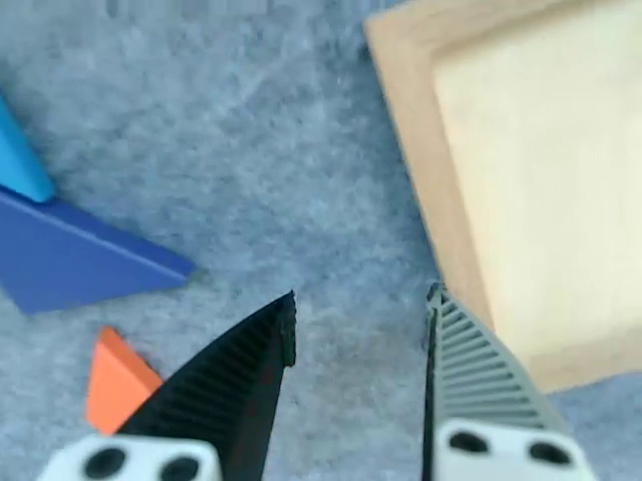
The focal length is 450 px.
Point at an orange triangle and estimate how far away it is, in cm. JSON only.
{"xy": [123, 381], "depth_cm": 13.6}
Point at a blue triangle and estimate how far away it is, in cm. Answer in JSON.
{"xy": [63, 260], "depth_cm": 11.3}
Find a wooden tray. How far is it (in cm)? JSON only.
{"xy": [514, 95], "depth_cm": 10.2}
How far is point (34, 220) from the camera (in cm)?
10.7
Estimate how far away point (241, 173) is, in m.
0.11
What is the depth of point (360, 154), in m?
0.11
